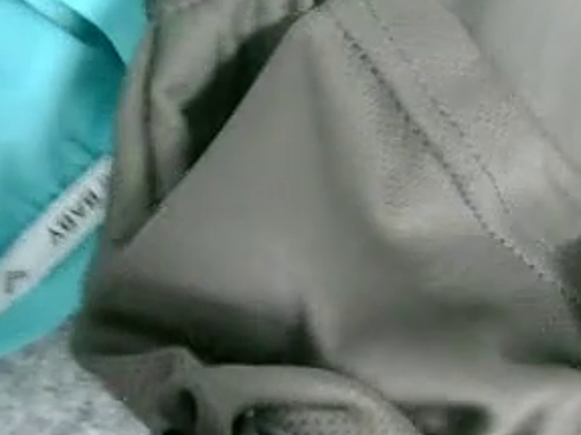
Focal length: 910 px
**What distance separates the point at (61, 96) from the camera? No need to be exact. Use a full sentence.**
The photo places the point at (61, 96) at a depth of 19 cm.

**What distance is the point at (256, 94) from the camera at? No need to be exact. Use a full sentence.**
The range from the camera to the point at (256, 94) is 17 cm.

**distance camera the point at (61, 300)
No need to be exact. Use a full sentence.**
The distance from the camera to the point at (61, 300) is 17 cm.

